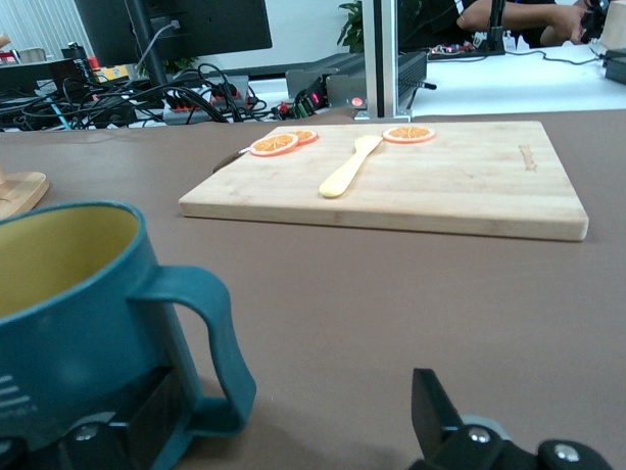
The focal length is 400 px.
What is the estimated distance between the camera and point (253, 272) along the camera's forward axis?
0.923 feet

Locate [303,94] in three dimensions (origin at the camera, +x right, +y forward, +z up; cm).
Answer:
(-1.5, 67.8, 23.9)

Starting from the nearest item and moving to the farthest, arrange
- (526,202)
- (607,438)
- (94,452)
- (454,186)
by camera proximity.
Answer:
(94,452), (607,438), (526,202), (454,186)

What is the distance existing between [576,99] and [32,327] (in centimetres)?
72.0

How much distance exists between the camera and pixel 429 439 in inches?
4.82

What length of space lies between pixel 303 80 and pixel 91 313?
0.748 m

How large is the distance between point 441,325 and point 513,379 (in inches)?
1.78

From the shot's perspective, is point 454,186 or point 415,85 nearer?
point 454,186

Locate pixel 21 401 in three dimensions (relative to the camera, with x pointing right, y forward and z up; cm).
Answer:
(-8.3, 11.3, -4.7)

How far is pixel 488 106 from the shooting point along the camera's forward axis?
61.3 centimetres

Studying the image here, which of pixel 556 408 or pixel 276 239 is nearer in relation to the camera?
pixel 556 408

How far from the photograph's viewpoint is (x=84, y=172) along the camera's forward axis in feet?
1.754

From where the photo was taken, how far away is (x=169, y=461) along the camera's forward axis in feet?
0.516

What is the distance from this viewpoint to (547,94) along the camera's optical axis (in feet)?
2.087

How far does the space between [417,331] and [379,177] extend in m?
0.179

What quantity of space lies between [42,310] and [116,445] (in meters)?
0.041

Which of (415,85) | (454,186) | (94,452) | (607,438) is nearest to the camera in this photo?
(94,452)

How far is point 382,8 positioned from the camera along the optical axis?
0.494 m

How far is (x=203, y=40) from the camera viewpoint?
900 millimetres

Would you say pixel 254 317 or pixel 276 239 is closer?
pixel 254 317

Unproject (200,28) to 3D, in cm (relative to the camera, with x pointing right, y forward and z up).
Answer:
(-24.9, 88.5, 45.9)

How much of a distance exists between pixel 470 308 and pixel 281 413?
0.120 m

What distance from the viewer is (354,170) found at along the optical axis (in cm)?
36.6
